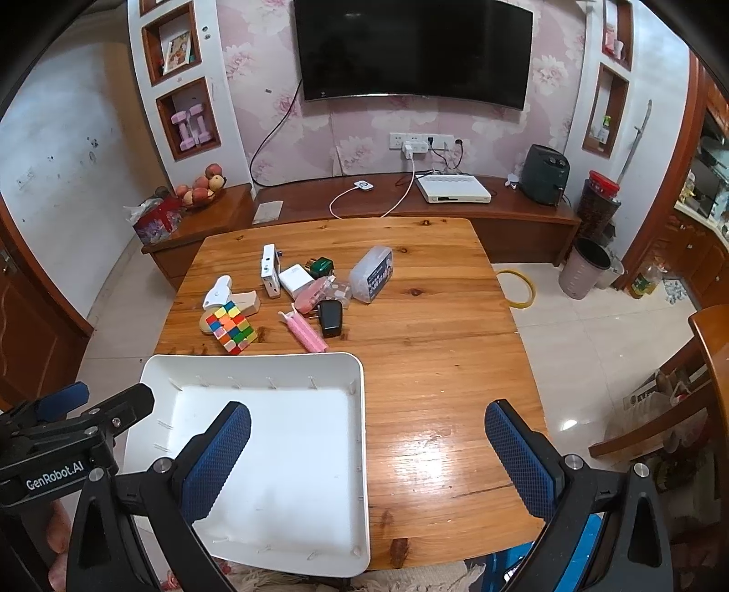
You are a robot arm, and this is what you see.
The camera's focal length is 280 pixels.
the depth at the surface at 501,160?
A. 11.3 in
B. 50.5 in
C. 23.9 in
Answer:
B
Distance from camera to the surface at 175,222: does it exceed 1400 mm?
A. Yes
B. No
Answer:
B
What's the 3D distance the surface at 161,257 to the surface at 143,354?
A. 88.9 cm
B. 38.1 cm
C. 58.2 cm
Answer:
C
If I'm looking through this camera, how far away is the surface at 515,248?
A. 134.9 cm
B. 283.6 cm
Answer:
A
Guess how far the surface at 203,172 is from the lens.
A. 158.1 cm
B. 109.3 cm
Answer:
B
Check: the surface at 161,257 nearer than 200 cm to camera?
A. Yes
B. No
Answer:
A
